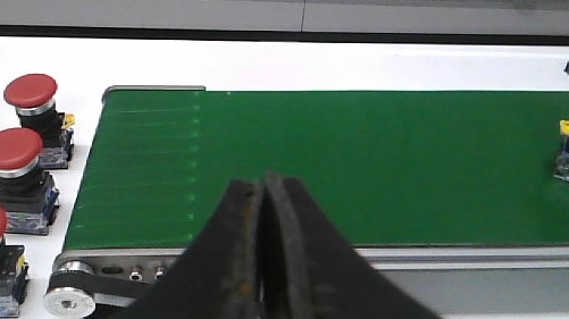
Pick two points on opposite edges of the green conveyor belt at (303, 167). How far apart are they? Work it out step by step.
True span ≈ 31.4 cm
Edge pixels: (87, 169), (553, 166)
Span in the image = √((553 − 87)² + (169 − 166)²) = 466 px
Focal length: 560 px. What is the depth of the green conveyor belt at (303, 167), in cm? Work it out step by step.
Depth = focal length × true span ÷ span in the image = 560 × 31.4 ÷ 466 = 37.7 cm
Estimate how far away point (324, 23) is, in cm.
62.3
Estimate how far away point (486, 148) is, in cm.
39.6
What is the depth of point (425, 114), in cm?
42.7
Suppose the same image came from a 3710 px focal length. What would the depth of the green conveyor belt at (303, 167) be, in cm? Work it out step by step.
Depth = focal length × true span ÷ span in the image = 3710 × 31.4 ÷ 466 = 250.0 cm
